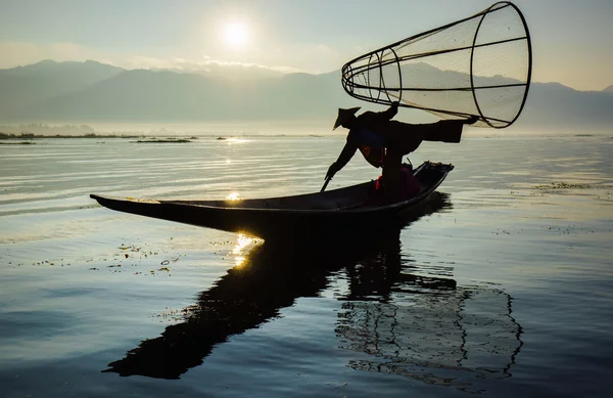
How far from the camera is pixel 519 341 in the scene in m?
6.81

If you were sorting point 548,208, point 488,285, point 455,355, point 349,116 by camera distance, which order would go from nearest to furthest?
point 455,355
point 488,285
point 349,116
point 548,208

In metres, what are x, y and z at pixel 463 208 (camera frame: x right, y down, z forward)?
(5.54, 0.32, 19.83)

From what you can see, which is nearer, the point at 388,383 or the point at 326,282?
the point at 388,383

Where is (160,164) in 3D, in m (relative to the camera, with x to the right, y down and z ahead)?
(-11.76, -2.81, 45.34)

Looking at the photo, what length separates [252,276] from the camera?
10406 mm

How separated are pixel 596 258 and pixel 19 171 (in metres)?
34.0

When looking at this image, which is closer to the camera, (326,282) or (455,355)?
(455,355)

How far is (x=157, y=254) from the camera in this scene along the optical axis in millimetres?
12508

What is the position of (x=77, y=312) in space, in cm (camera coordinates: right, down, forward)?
(-335, 166, 820)

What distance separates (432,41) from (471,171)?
2651 cm

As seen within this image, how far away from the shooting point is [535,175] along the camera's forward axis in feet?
109

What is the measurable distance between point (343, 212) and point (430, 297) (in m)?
3.38

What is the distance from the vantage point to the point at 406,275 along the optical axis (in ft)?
34.2

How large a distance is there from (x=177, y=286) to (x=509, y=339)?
5479mm

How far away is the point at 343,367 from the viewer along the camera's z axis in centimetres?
601

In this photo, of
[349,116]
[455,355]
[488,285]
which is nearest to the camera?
[455,355]

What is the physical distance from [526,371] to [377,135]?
8.87 meters

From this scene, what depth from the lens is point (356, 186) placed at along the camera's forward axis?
53.8 ft

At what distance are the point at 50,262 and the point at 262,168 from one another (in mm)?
31033

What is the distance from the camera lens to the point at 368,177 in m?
33.9

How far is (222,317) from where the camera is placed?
25.8ft

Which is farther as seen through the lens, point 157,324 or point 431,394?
point 157,324
